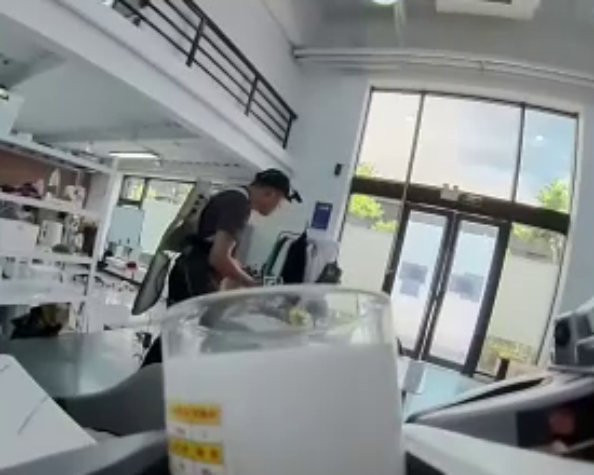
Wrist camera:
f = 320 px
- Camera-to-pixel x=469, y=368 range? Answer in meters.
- about 4.3 m
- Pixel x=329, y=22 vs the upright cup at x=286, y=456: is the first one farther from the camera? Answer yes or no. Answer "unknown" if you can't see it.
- yes
